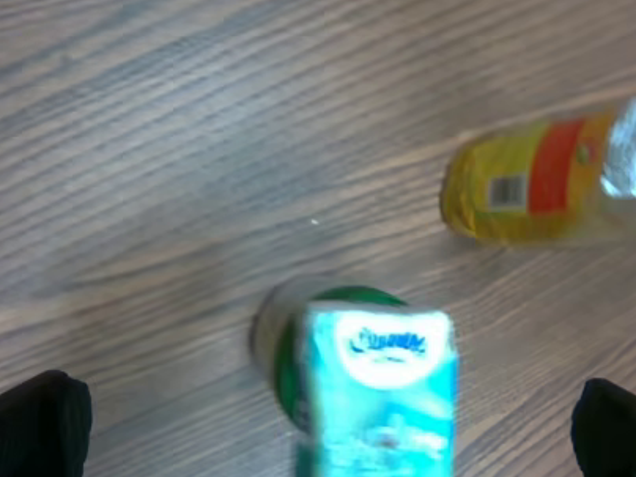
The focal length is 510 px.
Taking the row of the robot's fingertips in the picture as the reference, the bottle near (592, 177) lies above it.
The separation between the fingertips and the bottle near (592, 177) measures 5.8 inches.
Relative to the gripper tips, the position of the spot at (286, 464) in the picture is lower.
